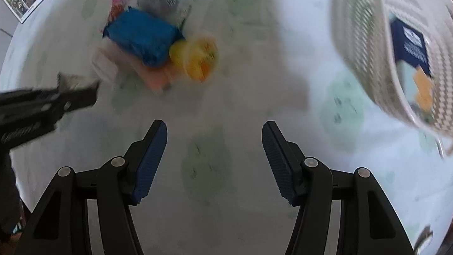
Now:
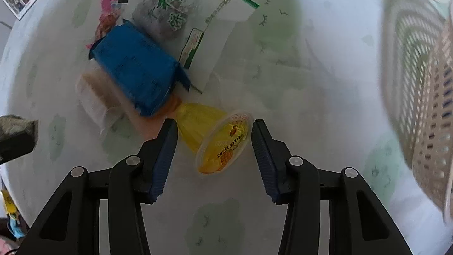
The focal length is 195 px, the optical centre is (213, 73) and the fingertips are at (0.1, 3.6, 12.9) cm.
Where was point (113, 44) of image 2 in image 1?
[125, 21]
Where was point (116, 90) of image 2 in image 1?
[127, 54]
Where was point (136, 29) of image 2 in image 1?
[141, 11]
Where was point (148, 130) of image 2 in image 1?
[153, 80]
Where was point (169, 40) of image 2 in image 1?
[167, 14]
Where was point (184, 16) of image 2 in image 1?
out of view
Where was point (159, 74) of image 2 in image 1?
[163, 35]
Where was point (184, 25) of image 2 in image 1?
[177, 2]
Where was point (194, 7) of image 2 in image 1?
out of view
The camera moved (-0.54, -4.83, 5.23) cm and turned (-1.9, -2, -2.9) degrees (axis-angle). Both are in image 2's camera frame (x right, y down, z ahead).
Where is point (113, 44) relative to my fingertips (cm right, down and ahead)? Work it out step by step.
In image 1: (125, 21)
Lens distortion: too large to triangulate
Depth by eye ≈ 15.1 cm
Right of the camera ≈ -8.7 cm
Down from the camera ≈ -2.5 cm
From the fingertips = (right, down, depth) - fingertips = (-8.7, -2.5, 15.1) - (0.1, 3.6, 12.9) = (-8.8, -6.1, 2.2) cm
Would the fingertips close on that exact spot? no
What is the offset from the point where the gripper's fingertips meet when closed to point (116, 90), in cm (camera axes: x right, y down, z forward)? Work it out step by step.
In image 1: (127, 54)
Lens distortion: too large to triangulate
Depth by eye ≈ 15.8 cm
Right of the camera ≈ -8.7 cm
Down from the camera ≈ 1.5 cm
From the fingertips = (right, down, depth) - fingertips = (-8.7, 1.5, 15.8) - (0.1, 3.6, 12.9) = (-8.8, -2.1, 2.9) cm
Would the fingertips close on that exact spot? no
